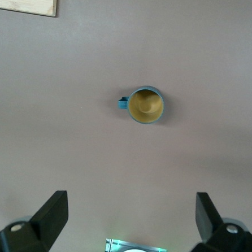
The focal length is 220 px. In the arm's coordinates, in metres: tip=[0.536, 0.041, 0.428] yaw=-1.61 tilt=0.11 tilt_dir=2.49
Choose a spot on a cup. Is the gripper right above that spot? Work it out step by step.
Cup: at (145, 105)
Where the gripper would land: (152, 106)
Error right in the image ≈ -0.020 m
Error up in the image ≈ 0.002 m
Image right, in the arm's axes = (cos(yaw), sin(yaw)) = (cos(-1.61), sin(-1.61)) = (-0.039, -0.999)
Image up, in the arm's axes = (-sin(yaw), cos(yaw)) = (0.999, -0.039)
Move = error right × image right + error up × image up = -0.020 × (-0.039, -0.999) + 0.002 × (0.999, -0.039) = (0.003, 0.020) m
Goal = tip + move = (0.536, 0.041) + (0.003, 0.020) = (0.539, 0.061) m
Distance to move = √(0.003² + 0.020²) = 0.02022 m
Lined up (within 0.02 m)? 0.02022 ≥ 0.02, so no
